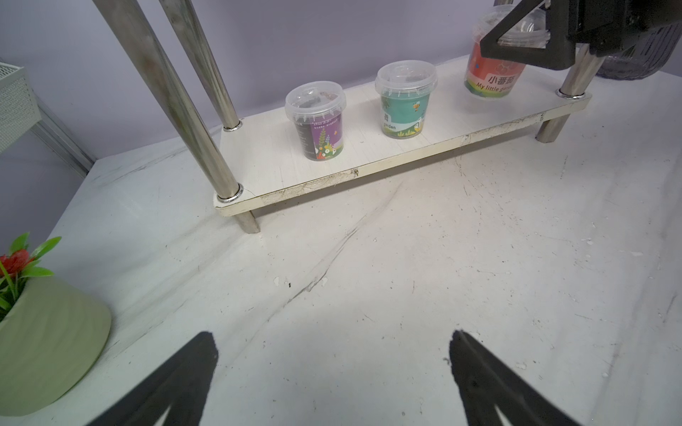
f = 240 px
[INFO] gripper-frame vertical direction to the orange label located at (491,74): up
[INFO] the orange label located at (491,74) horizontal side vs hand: right
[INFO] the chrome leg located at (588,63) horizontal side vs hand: right
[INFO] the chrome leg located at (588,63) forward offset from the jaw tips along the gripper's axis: 26.8 cm
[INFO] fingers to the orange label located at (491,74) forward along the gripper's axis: 23.0 cm
